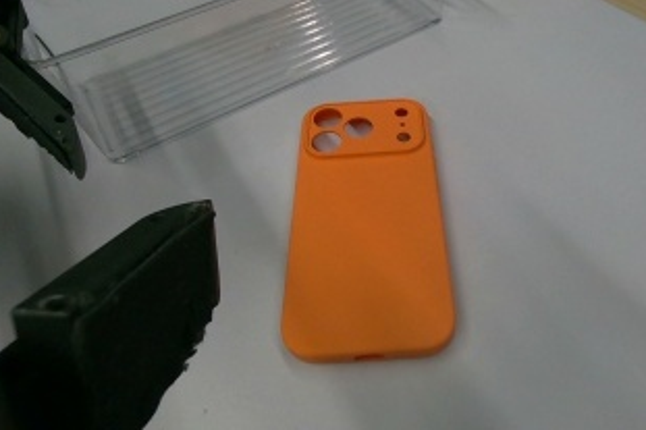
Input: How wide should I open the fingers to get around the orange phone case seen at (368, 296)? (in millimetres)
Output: Around 74 mm across.
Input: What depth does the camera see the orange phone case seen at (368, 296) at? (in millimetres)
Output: Approximately 200 mm.
